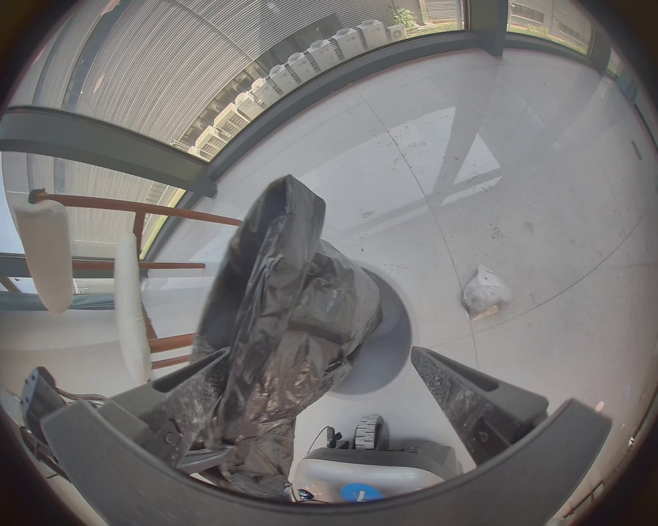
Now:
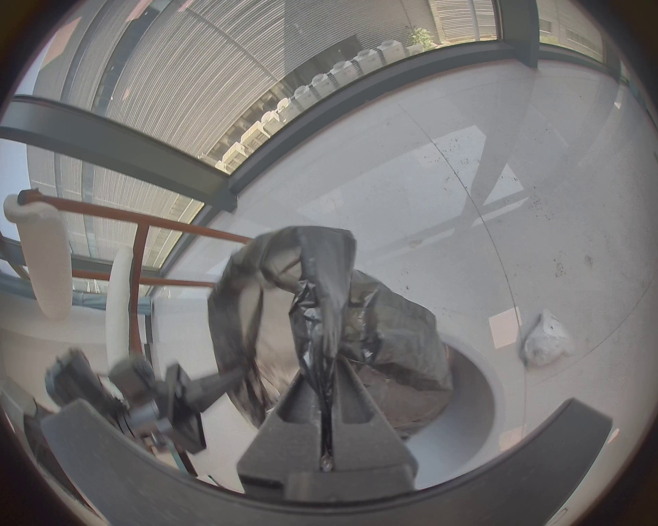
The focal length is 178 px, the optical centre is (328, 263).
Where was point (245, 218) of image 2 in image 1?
[225, 202]
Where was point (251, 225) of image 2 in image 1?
[230, 207]
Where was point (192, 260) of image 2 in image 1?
[173, 250]
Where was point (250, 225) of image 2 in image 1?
[230, 207]
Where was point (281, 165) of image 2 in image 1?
[256, 152]
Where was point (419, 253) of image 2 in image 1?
[371, 222]
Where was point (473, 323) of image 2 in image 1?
[417, 276]
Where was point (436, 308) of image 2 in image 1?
[385, 265]
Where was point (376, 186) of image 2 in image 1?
[337, 168]
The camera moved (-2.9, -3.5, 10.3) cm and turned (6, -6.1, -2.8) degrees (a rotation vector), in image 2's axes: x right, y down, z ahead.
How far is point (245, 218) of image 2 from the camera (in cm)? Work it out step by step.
Same point in image 1: (225, 202)
Lens distortion: too large to triangulate
Depth by eye ≈ 71.1 cm
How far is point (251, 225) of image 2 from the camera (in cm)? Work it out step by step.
Same point in image 1: (230, 207)
Lens distortion: too large to triangulate
Depth by eye ≈ 68.0 cm
